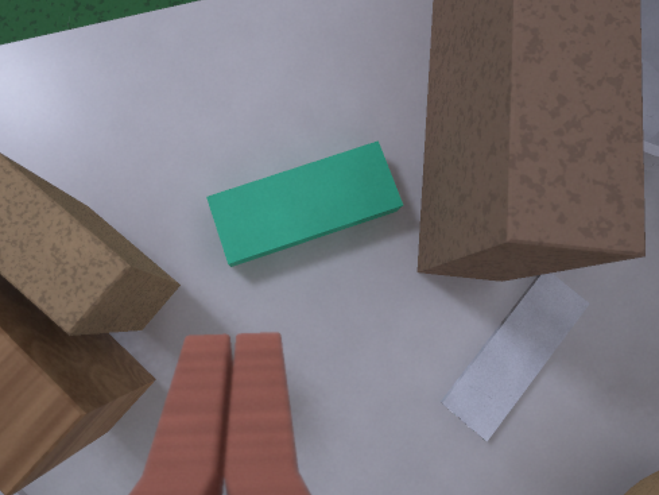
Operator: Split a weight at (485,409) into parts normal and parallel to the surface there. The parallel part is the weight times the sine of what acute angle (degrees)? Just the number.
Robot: 0
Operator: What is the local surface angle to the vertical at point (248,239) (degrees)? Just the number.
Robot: 90
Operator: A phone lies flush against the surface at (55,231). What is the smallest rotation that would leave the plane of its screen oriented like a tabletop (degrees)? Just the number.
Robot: 0
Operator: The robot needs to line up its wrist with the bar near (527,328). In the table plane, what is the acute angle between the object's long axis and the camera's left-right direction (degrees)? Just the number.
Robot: 50
